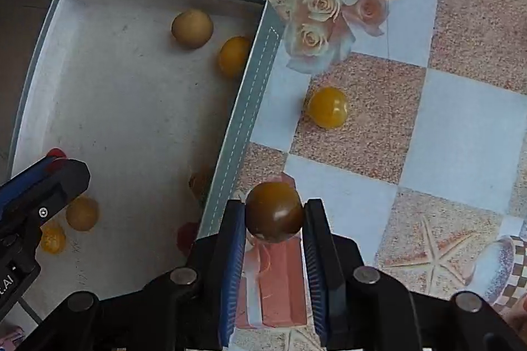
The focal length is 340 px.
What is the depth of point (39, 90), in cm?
25.6
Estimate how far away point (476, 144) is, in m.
0.16
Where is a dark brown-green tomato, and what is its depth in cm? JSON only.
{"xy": [274, 211], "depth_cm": 11.4}
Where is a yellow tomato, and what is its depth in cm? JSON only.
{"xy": [328, 108], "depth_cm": 17.3}
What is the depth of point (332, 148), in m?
0.19
